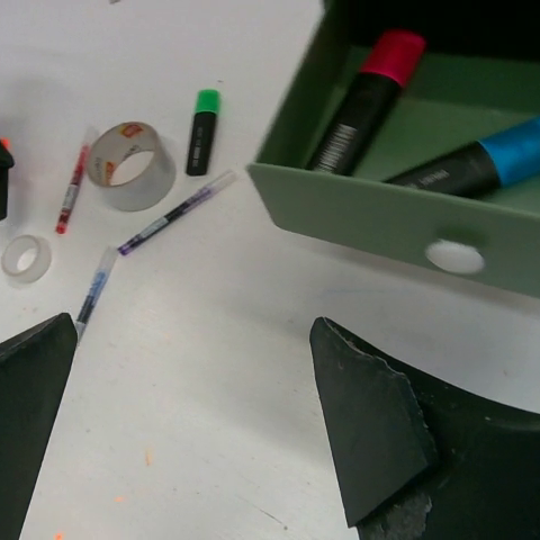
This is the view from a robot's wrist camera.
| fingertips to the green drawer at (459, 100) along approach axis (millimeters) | 146 |
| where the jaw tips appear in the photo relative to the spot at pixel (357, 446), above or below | above |
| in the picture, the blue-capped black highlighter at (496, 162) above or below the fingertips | above |
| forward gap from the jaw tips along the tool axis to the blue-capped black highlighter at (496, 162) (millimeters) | 92 |
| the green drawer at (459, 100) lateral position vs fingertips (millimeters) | 142 to the right |
